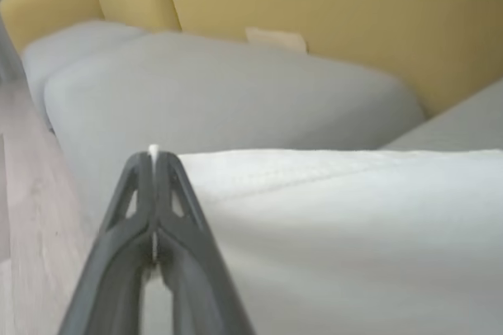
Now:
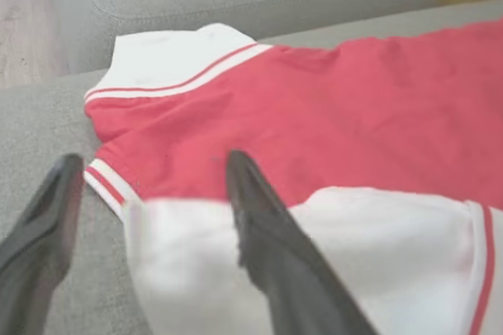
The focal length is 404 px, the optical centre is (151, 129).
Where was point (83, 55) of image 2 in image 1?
hidden
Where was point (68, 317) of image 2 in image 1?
out of view
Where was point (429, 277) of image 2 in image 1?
out of view
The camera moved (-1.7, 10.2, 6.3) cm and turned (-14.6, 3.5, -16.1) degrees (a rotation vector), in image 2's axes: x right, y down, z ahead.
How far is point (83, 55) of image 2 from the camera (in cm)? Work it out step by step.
Same point in image 1: hidden, so can't triangulate
Depth by eye ≈ 56.8 cm
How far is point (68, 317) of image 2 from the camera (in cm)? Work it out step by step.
Same point in image 1: out of view, so can't triangulate
Depth by eye ≈ 15.6 cm
